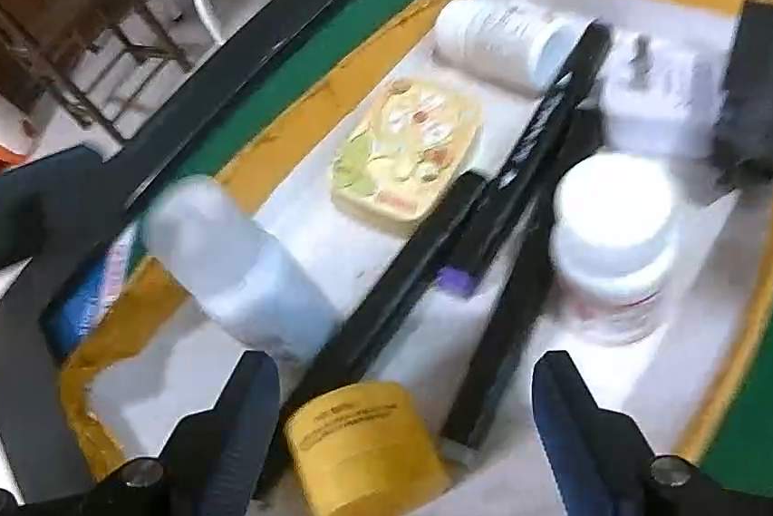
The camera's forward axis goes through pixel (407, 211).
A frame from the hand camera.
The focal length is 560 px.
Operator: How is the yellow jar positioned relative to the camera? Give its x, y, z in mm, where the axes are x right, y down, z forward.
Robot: (-11, 66, 143)
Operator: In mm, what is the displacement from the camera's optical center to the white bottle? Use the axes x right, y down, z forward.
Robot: (-51, 16, 163)
